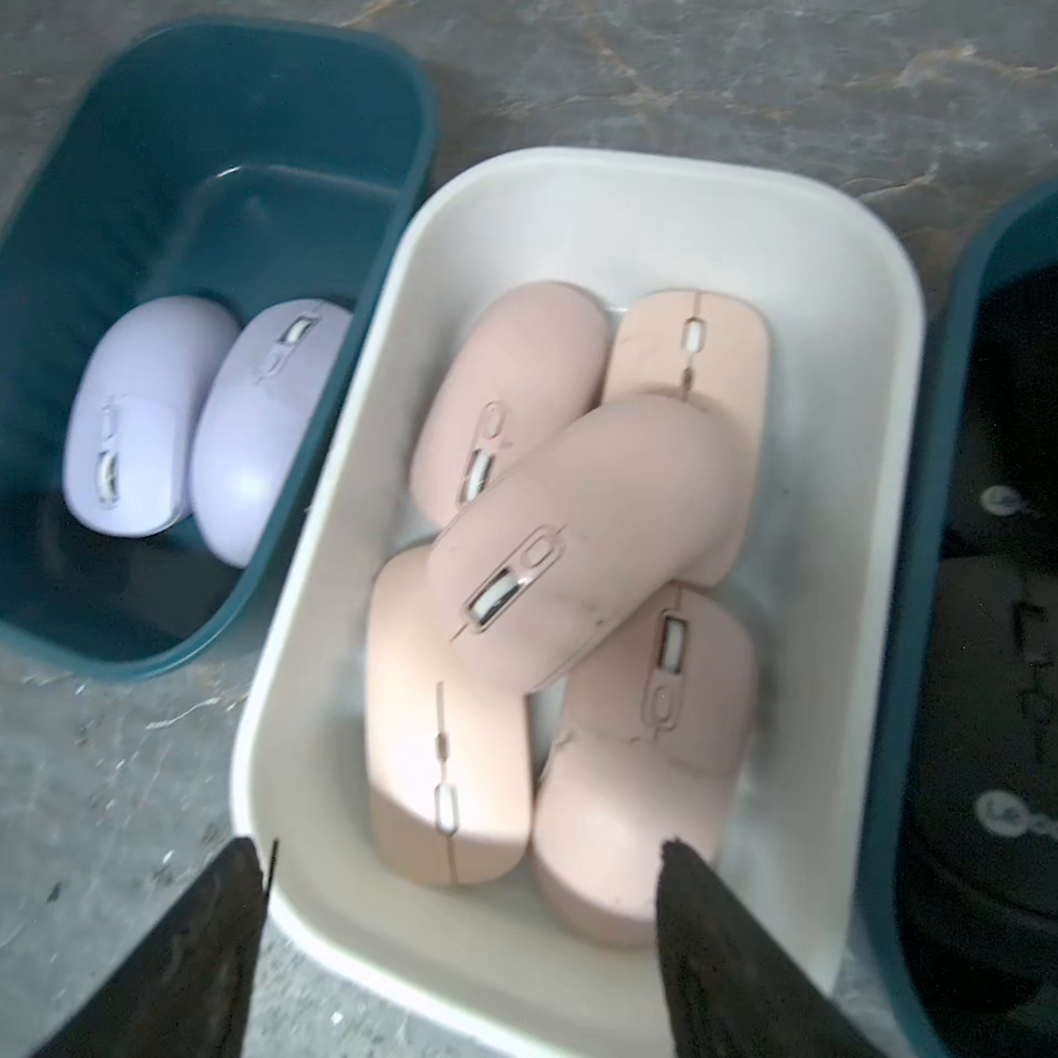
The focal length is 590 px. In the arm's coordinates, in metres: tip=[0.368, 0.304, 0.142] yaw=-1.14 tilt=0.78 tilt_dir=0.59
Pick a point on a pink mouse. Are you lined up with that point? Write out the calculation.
Pink mouse: at (587, 540)
Where the gripper would land if it went straight down: (517, 797)
Gap right in the image ~ 0.025 m
Gap up in the image ~ 0.068 m
Image right, in the arm's axes = (cos(yaw), sin(yaw)) = (cos(-1.14), sin(-1.14)) = (0.418, -0.909)
Image up, in the arm's axes = (-sin(yaw), cos(yaw)) = (0.909, 0.418)
Move = gap right * image right + gap up * image up = 0.025 * (0.418, -0.909) + 0.068 * (0.909, 0.418) = (0.072, 0.006) m
New position = tip + move = (0.368, 0.304) + (0.072, 0.006) = (0.440, 0.310) m
Distance to move = sqrt(0.072**2 + 0.006**2) = 0.072 m
Lined up (within 0.02 m)? 0.072 >= 0.02, so no
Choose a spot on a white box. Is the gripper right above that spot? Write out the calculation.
White box: at (658, 174)
Where the gripper would land if it went straight down: (517, 797)
Gap right in the image ~ 0.053 m
Gap up in the image ~ 0.183 m
Image right, in the arm's axes = (cos(yaw), sin(yaw)) = (cos(-1.14), sin(-1.14)) = (0.418, -0.909)
Image up, in the arm's axes = (-sin(yaw), cos(yaw)) = (0.909, 0.418)
Move = gap right * image right + gap up * image up = 0.053 * (0.418, -0.909) + 0.183 * (0.909, 0.418) = (0.189, 0.028) m
New position = tip + move = (0.368, 0.304) + (0.189, 0.028) = (0.557, 0.332) m
Distance to move = sqrt(0.189**2 + 0.028**2) = 0.191 m
Lined up (within 0.02 m)? 0.191 >= 0.02, so no
